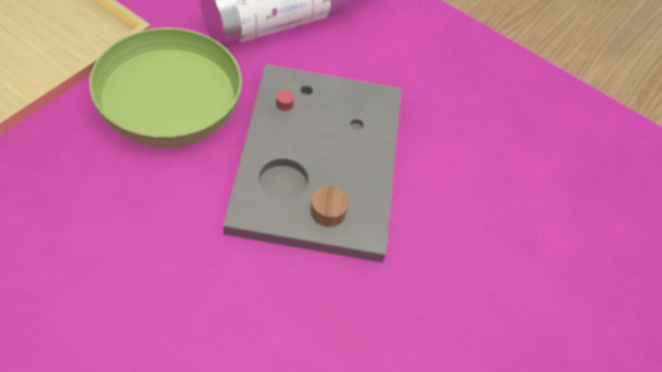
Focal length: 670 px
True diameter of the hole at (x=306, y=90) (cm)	1.0
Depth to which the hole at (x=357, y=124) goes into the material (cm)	0.5
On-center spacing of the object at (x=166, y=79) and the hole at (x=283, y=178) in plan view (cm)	12.0
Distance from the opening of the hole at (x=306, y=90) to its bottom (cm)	0.9
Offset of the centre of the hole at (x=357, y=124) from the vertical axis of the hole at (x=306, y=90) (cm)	5.1
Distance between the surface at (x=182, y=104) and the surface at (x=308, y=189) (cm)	12.5
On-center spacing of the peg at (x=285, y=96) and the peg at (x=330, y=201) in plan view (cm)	10.3
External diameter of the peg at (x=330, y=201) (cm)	2.6
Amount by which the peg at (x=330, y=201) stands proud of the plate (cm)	1.3
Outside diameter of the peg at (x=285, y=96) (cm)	1.4
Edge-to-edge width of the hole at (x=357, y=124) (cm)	1.1
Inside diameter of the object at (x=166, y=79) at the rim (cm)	11.0
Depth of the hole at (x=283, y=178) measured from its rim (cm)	0.9
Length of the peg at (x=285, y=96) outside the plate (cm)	0.9
